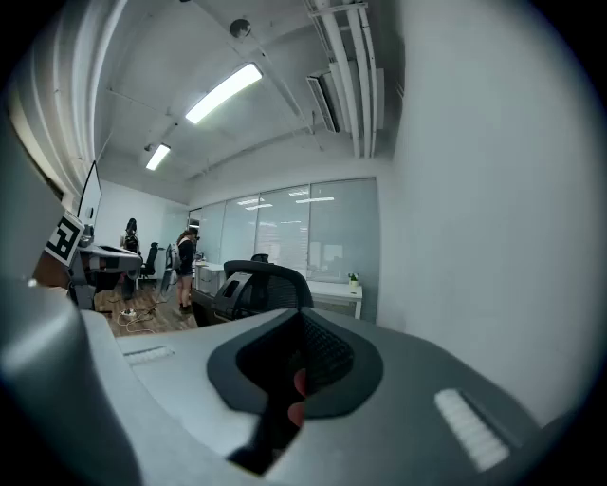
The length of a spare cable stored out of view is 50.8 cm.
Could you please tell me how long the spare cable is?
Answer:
50.8 cm
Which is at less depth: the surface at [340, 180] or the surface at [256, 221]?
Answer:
The surface at [340, 180] is closest.
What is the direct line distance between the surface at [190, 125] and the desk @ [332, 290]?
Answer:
Roughly 3.62 m.
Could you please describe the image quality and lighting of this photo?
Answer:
It is a strongly distorted fisheye view with dark corners, slightly soft detail and cool indoor lighting.
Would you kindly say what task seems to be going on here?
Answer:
No clear handling task can be made out; the view mainly shows an office with people standing in the background.
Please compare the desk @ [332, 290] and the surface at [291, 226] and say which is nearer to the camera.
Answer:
The desk @ [332, 290] is closer.
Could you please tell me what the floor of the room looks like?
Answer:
Brown, wood-look flooring
